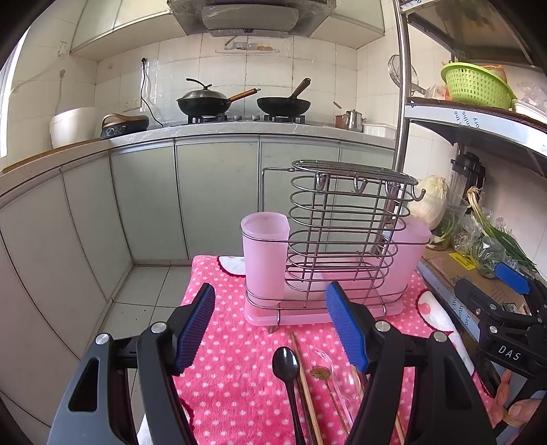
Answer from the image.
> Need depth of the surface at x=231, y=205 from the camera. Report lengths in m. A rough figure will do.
1.01 m
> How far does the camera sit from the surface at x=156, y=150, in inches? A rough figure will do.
33 in
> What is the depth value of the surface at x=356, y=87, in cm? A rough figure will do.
126 cm
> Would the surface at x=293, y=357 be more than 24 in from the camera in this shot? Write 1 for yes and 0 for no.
0
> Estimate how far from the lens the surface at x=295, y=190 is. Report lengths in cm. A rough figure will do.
102 cm
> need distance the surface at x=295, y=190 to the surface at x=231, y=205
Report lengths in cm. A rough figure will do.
32 cm
